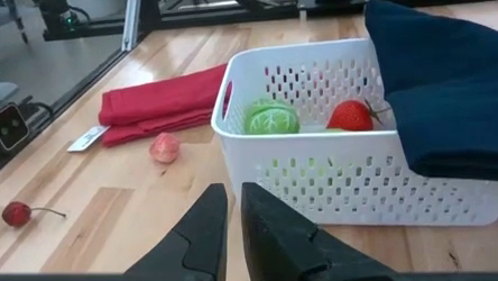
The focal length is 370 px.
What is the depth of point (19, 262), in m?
0.29
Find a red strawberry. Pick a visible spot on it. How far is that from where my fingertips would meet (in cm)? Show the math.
Where the fingertips would meet: at (232, 196), depth ≈ 10.9 cm
Red strawberry: at (352, 114), depth ≈ 31.0 cm
Forward = object depth − fingertip depth = 31.0 − 10.9 = 20.1 cm
Right of the fingertips ≈ 12.2 cm
Down from the fingertips ≈ -3.5 cm
Total distance = √(forward² + right² + down²) = √(20.1² + 12.2² + (-3.5)²) = 23.8 cm
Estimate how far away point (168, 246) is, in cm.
6.7
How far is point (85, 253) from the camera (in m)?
0.28
